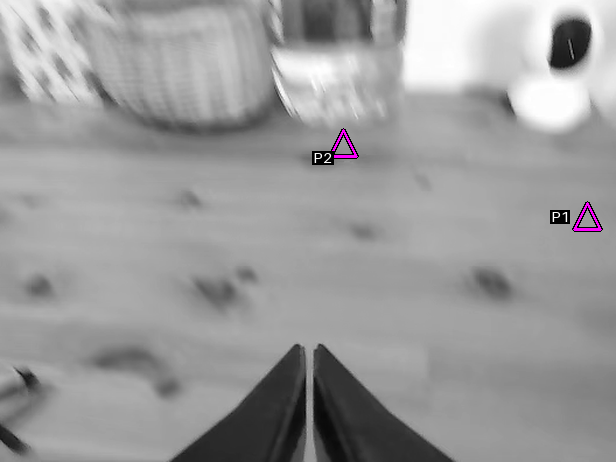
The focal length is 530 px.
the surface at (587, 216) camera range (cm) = 45
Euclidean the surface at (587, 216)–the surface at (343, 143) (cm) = 24
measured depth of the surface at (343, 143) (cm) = 57
